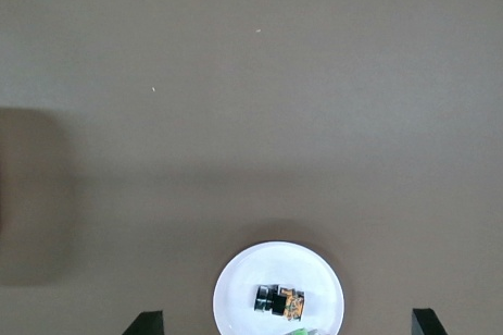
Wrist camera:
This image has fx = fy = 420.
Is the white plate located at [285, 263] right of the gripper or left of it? Left
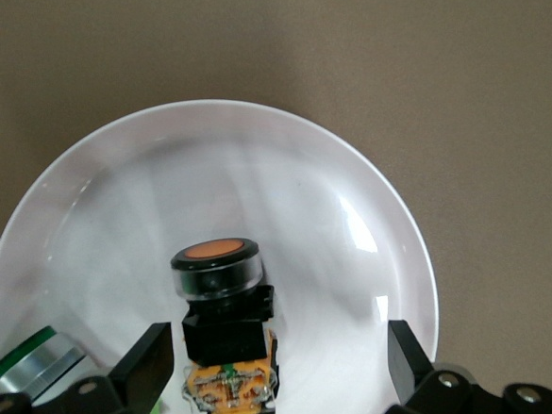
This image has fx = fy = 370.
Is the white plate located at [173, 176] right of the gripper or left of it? Left
